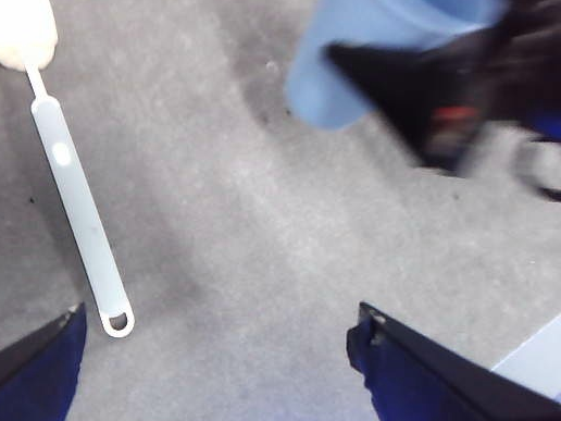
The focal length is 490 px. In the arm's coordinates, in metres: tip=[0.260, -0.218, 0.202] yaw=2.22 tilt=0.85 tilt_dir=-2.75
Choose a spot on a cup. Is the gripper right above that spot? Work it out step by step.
Cup: pixel (375, 36)
Where the gripper would land: (135, 402)
Error right in the picture ≈ 0.098 m
Error up in the picture ≈ 0.169 m
Picture right, in the arm's axes = (cos(yaw), sin(yaw)) = (cos(2.22), sin(2.22)) = (-0.605, 0.797)
Picture up, in the arm's axes = (-sin(yaw), cos(yaw)) = (-0.797, -0.605)
Move = error right × picture right + error up × picture up = 0.098 × (-0.605, 0.797) + 0.169 × (-0.797, -0.605) = (-0.194, -0.024) m
New position = tip + move = (0.260, -0.218) + (-0.194, -0.024) = (0.066, -0.242) m
Distance to move = √((-0.194)² + (-0.024)²) = 0.195 m
Lined up (within 0.02 m)? 0.195 ≥ 0.02, so no
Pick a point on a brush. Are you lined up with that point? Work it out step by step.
Brush: pixel (73, 199)
Where the gripper would land: (135, 402)
Error right in the picture ≈ -0.050 m
Error up in the picture ≈ 0.124 m
Picture right, in the arm's axes = (cos(yaw), sin(yaw)) = (cos(2.22), sin(2.22)) = (-0.605, 0.797)
Picture up, in the arm's axes = (-sin(yaw), cos(yaw)) = (-0.797, -0.605)
Move = error right × picture right + error up × picture up = -0.050 × (-0.605, 0.797) + 0.124 × (-0.797, -0.605) = (-0.069, -0.115) m
New position = tip + move = (0.260, -0.218) + (-0.069, -0.115) = (0.191, -0.333) m
Distance to move = √((-0.069)² + (-0.115)²) = 0.134 m
Lined up (within 0.02 m)? 0.134 ≥ 0.02, so no
